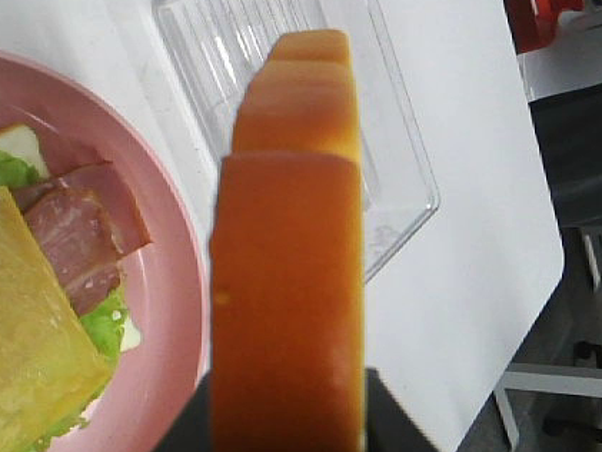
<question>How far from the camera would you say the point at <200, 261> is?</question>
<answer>0.331 meters</answer>
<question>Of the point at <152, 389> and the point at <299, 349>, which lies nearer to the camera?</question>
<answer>The point at <299, 349></answer>
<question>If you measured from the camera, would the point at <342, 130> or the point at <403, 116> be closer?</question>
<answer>The point at <342, 130></answer>
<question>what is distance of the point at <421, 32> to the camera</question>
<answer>0.563 meters</answer>
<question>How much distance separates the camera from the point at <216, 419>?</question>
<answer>0.082 meters</answer>
